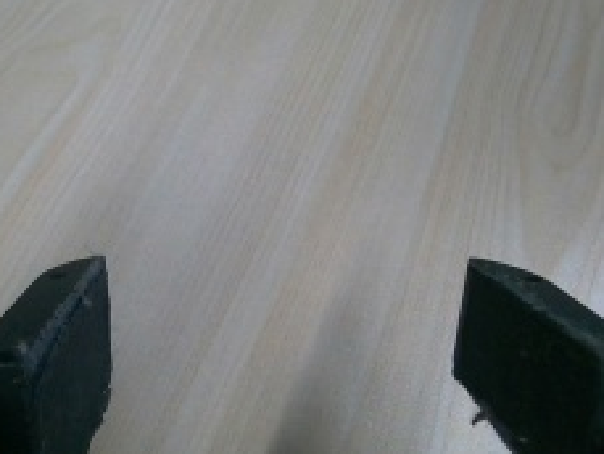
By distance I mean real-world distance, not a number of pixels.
Measure how far point (354, 175) and point (528, 117) are from each other.
0.06 m

Any idea how far point (328, 399) is from point (441, 80)?
0.12 m

depth of point (354, 175)
0.18 m

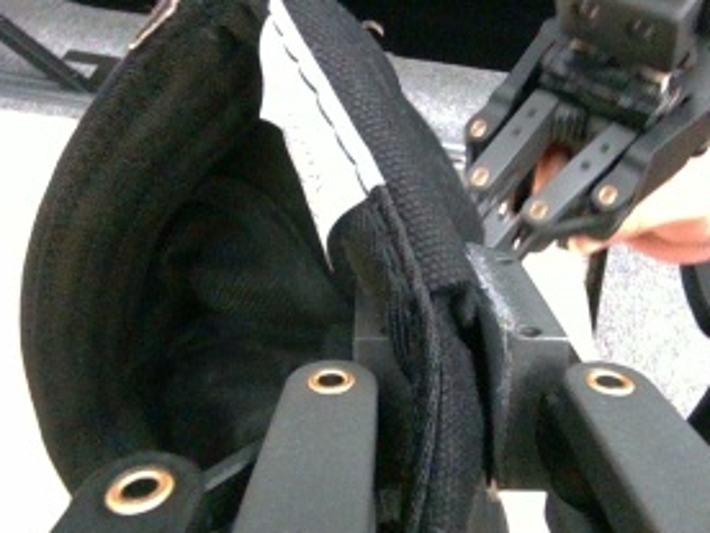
Measure how far point (394, 395) and point (315, 181) are from each other.
0.03 m

Any idea how far point (219, 364) is from point (528, 83)?
0.16 m

depth of point (3, 230)
0.36 m

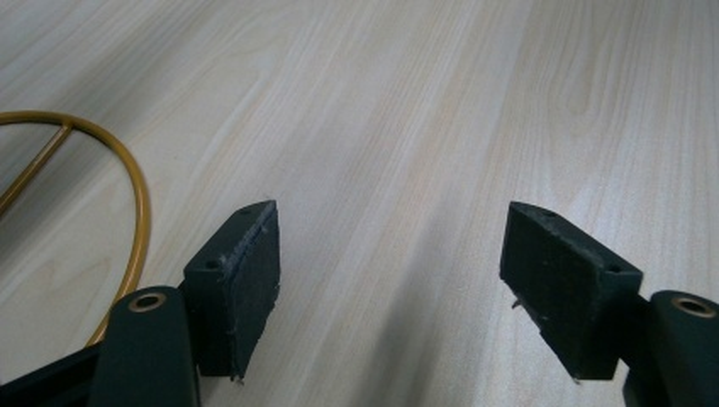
Measure how far point (68, 161) and point (180, 80) are from each other.
0.07 m

Any idea how far point (50, 212) is from point (68, 373)?
0.14 m

depth of point (702, 207)
0.16 m

